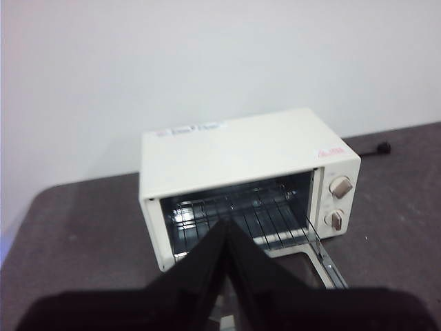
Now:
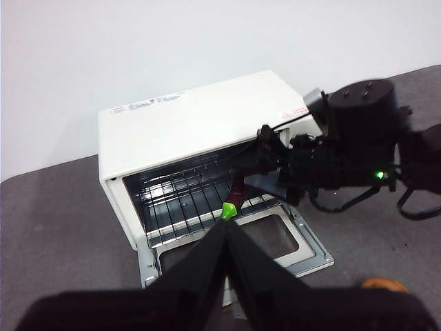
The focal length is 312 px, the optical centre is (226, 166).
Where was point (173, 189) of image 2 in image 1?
[203, 214]
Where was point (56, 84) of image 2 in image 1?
[107, 105]
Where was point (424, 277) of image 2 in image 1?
out of view
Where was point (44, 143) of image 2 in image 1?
[88, 158]
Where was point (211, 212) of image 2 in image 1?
hidden
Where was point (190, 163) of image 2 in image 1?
[222, 191]
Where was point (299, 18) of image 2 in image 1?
[341, 61]
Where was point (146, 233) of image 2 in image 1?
[174, 255]
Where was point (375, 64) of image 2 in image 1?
[415, 110]
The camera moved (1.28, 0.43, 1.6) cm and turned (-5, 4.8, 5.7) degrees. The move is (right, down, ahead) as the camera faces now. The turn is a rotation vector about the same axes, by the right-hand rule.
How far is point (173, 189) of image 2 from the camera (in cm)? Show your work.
In image 1: (203, 214)
Lens distortion: small
With the camera's turn undone = (203, 214) rotated by (5, -4.8, -5.7) degrees = (180, 190)
Disparity in x = 180 - 173 = 7 px, too small to triangulate
Depth ≈ 64.7 cm
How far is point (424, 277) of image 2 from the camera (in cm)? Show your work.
In image 1: out of view, so can't triangulate
Depth ≈ 49.3 cm
